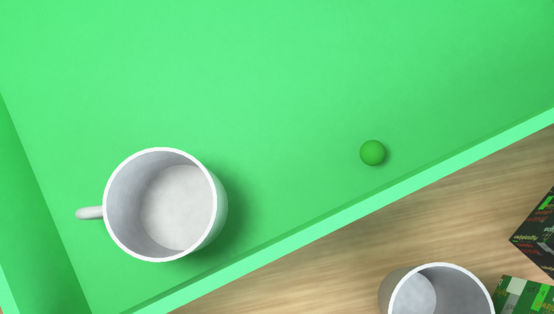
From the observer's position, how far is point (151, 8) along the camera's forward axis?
502 mm

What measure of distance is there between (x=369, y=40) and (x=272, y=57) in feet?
0.347

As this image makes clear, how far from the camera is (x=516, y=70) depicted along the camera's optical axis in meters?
0.499

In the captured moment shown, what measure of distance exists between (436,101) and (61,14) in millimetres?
411

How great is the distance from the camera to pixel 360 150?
0.468 metres

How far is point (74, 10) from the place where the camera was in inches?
19.69

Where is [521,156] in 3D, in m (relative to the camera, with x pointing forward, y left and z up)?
(0.490, -0.257, 0.000)

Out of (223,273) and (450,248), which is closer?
(223,273)

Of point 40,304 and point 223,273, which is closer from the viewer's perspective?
point 223,273

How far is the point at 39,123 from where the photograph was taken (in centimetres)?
48.3

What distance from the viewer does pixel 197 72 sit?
493 millimetres

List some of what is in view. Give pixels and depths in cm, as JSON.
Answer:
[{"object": "mug", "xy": [161, 205], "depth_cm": 47.0}, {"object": "ball", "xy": [372, 152], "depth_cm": 45.8}]

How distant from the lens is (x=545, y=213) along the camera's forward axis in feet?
1.486

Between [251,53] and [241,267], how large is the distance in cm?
24.2

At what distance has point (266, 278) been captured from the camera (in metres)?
0.468

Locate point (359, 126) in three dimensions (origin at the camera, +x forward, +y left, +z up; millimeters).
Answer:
(488, -87, 32)

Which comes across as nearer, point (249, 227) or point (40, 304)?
point (40, 304)

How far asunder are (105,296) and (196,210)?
0.123m
